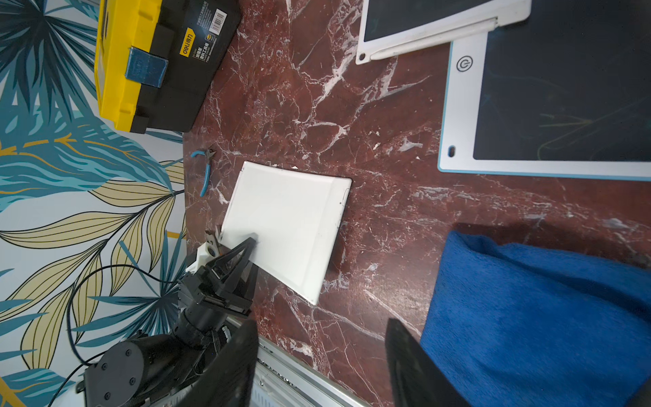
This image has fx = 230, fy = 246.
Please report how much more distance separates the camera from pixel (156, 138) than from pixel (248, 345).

roughly 590mm

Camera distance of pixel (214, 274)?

roughly 332mm

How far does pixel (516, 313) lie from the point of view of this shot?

roughly 172mm

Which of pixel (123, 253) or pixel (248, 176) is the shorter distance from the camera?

pixel (248, 176)

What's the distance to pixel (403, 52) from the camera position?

roughly 242mm

